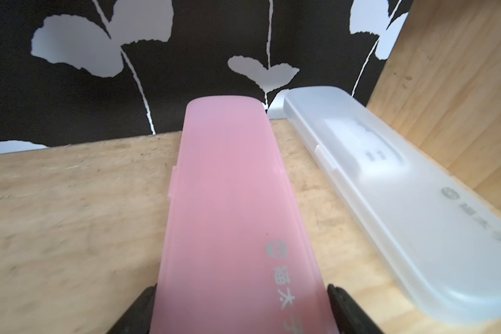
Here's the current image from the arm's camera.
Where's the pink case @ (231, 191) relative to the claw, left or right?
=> Left
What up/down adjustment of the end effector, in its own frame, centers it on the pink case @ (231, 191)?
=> 2.6 centimetres up
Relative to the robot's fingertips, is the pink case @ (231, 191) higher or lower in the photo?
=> Higher
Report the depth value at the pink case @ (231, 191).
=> About 12.5 centimetres
